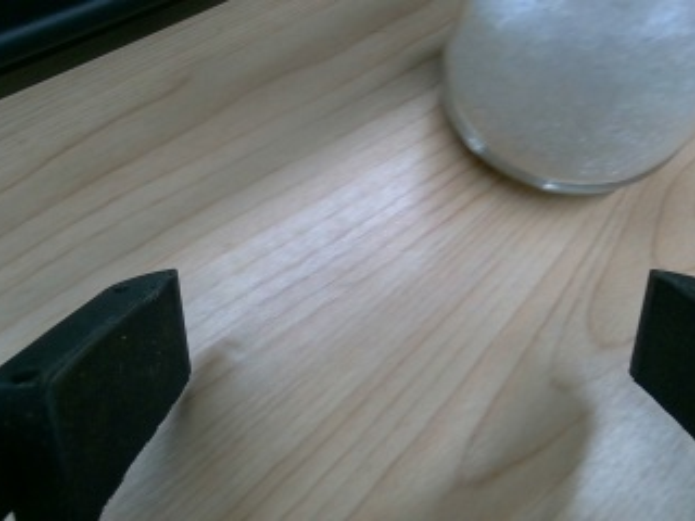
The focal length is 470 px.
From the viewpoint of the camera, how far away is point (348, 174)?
0.541 ft

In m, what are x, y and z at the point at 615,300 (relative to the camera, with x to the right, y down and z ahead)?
(0.087, 0.013, 0.149)

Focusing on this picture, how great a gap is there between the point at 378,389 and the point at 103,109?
137 mm

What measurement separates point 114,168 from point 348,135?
0.08 meters

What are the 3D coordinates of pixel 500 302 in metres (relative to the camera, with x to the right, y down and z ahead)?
(0.049, 0.013, 0.149)

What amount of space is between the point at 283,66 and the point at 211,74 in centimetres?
2.7

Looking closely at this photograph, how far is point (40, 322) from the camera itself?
13.6 centimetres

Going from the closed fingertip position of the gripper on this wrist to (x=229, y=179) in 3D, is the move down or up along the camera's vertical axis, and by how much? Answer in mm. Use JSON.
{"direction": "up", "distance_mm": 35}

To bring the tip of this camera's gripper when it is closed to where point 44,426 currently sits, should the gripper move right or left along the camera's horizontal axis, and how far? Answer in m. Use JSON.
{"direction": "left", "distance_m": 0.051}

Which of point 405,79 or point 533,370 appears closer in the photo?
point 533,370

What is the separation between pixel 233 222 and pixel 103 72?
0.08 m

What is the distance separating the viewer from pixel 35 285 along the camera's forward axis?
14.2cm

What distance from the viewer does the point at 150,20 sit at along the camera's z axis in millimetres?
194

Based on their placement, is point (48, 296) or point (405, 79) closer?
point (48, 296)

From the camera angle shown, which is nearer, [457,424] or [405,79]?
[457,424]

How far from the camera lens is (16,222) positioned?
0.490ft

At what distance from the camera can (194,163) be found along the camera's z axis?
163 millimetres

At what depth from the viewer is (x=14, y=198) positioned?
15.3 centimetres

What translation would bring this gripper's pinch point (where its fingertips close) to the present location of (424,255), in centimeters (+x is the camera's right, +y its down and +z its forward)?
(1.3, -0.9, 4.1)

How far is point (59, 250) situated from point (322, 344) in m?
0.09

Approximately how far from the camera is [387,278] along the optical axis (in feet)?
0.49

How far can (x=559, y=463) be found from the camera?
127 millimetres

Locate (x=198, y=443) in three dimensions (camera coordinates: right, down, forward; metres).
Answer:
(-0.039, 0.049, 0.126)

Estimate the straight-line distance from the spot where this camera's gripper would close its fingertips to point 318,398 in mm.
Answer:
42

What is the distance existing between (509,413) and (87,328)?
110 millimetres
